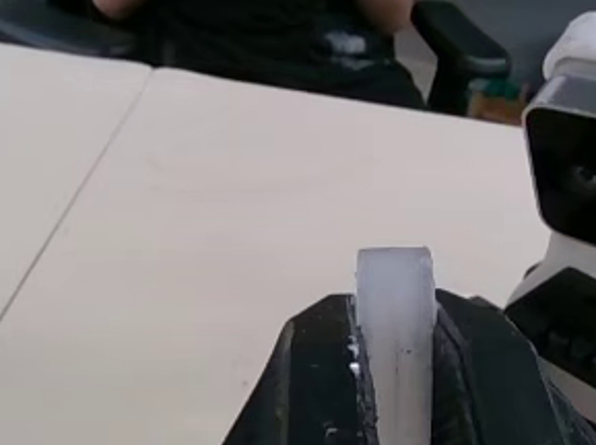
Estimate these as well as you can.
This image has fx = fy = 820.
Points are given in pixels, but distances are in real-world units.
The segment joining the spot at 19,347 and the spot at 467,351 has a length of 326 mm.
The image puts the spot at 467,351 at a depth of 79 mm.
The camera sees the spot at 506,421 at a depth of 69 mm.
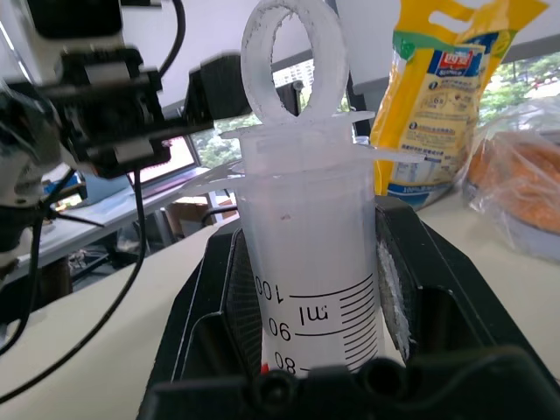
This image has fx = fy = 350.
The segment joining the spot at 249,249 and the spot at 518,204 has a length of 373 mm.
The image puts the spot at 262,260 at a depth of 82 mm.
The camera sees the spot at 423,53 at a depth of 388 mm.
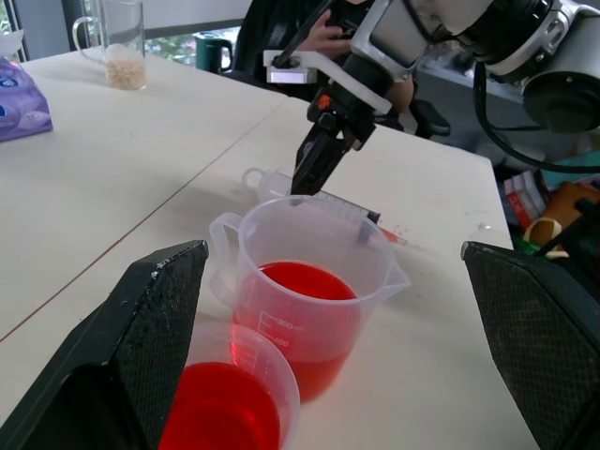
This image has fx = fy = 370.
The segment joining the spot at 247,310 and the spot at 189,198 has a length of 201 mm.
The image puts the spot at 189,198 at a depth of 386 mm.
The camera sees the spot at 530,295 at a depth of 71 mm.
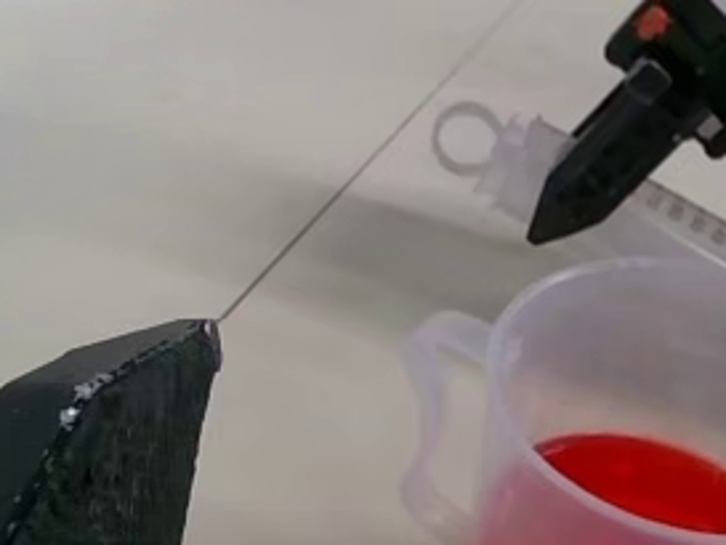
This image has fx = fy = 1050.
The segment joining the spot at 214,224 and the spot at 381,304 has a length of 85 mm.
The image puts the spot at 214,224 at a depth of 444 mm.
The camera sees the spot at 493,17 at a depth of 632 mm.
